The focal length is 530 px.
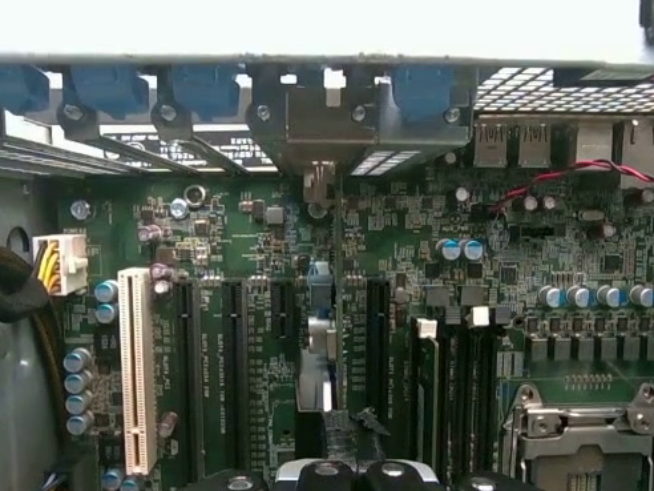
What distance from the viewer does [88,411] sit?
0.223 metres

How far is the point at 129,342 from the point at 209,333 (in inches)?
1.29

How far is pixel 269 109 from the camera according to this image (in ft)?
0.368

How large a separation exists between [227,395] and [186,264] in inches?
2.36

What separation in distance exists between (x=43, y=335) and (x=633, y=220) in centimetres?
25.7

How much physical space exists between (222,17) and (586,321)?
0.214 meters

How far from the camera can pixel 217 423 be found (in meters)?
0.227

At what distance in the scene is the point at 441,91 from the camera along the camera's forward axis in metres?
0.103

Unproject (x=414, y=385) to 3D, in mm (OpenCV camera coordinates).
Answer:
(38, 61, 227)

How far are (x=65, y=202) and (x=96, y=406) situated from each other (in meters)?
0.089

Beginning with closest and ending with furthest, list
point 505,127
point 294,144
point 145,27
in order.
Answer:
1. point 145,27
2. point 294,144
3. point 505,127

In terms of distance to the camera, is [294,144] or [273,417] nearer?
[294,144]

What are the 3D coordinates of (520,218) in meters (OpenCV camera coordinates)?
(0.083, -0.011, 0.225)

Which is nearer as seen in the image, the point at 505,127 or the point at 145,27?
the point at 145,27

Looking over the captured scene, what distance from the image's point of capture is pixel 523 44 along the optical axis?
7.4 cm

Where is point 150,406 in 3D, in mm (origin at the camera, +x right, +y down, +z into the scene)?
(-75, 68, 219)

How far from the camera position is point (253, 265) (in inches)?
8.86

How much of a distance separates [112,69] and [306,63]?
0.044 metres

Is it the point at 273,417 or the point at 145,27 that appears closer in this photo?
the point at 145,27

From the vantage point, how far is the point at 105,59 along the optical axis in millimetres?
74

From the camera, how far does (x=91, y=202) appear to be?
221 mm

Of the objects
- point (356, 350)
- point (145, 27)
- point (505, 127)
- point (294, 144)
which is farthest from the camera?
point (356, 350)

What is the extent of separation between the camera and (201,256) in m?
0.224
